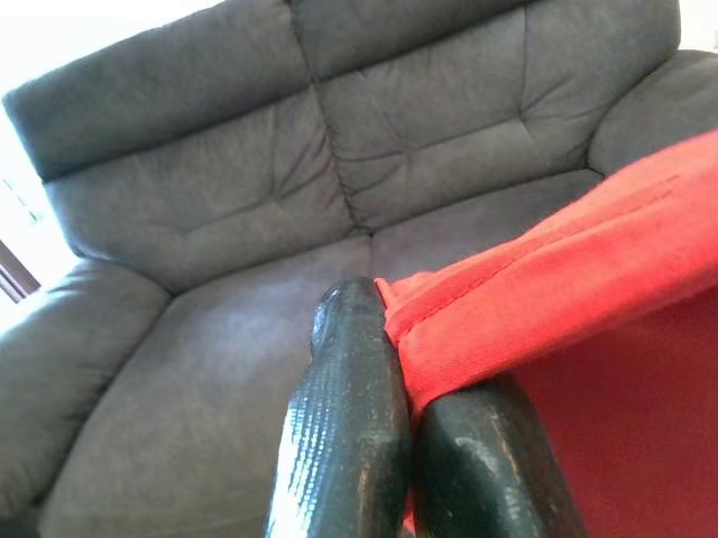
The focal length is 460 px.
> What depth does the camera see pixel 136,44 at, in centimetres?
It's 88.3 centimetres away.
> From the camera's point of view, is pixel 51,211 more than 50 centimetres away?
yes
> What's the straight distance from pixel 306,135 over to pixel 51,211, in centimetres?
roughly 61.7 centimetres
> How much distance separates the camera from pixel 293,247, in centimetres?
Close to 96.6 centimetres.
